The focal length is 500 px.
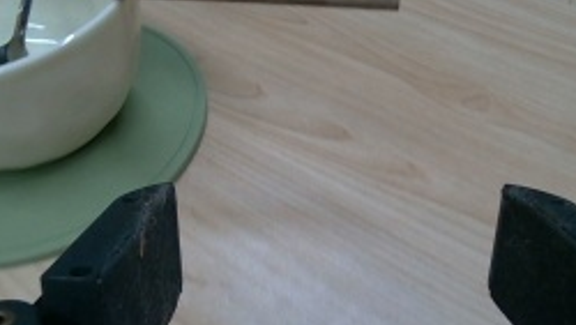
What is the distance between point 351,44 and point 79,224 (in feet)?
0.544

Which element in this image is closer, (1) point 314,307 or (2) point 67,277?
(2) point 67,277

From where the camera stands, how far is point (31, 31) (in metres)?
0.248

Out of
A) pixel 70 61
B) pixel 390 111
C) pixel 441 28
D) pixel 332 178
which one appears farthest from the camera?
pixel 441 28

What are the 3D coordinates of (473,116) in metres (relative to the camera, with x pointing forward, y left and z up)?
(0.238, -0.088, 0.022)

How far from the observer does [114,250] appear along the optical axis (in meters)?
0.074

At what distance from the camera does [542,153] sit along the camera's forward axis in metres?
0.222

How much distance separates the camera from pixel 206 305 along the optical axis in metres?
0.173

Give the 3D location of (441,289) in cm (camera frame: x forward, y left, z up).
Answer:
(17.8, -5.6, -4.6)

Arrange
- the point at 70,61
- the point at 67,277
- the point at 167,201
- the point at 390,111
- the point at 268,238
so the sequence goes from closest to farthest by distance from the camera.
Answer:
the point at 67,277
the point at 167,201
the point at 70,61
the point at 268,238
the point at 390,111

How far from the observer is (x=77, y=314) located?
6.7 cm

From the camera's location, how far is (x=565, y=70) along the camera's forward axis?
10.29 inches

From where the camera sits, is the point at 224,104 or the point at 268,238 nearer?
the point at 268,238

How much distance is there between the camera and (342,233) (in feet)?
0.634

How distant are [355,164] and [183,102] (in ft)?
0.280

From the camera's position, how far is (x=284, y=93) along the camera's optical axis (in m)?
0.248

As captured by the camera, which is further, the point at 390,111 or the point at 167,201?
the point at 390,111

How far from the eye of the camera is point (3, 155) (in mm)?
179

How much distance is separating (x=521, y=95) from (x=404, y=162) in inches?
3.09

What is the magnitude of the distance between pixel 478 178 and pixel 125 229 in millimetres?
170

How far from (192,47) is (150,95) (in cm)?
4.7

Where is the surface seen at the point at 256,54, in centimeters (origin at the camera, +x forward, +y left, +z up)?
(26.9, 1.6, 5.7)
